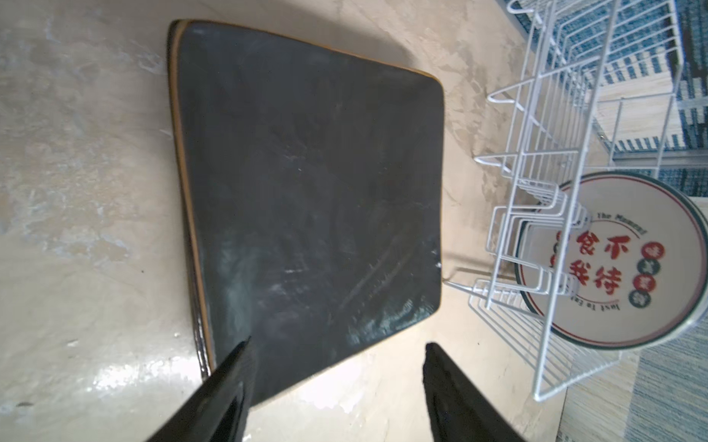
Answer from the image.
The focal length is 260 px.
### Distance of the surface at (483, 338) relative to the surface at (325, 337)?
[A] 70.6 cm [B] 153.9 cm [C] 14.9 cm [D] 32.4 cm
D

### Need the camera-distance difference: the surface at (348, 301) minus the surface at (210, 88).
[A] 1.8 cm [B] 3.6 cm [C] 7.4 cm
C

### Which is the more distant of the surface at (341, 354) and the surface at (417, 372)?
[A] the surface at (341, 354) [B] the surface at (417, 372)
B

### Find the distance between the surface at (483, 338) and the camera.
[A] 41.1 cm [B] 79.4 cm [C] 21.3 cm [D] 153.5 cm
A

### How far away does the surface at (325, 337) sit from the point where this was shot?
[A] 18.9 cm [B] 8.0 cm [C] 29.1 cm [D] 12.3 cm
A

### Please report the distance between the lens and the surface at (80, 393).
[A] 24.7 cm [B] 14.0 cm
B

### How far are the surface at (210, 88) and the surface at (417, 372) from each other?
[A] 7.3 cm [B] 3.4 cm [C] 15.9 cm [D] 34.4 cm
D

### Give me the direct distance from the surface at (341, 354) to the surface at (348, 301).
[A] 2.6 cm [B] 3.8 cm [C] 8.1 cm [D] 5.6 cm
B

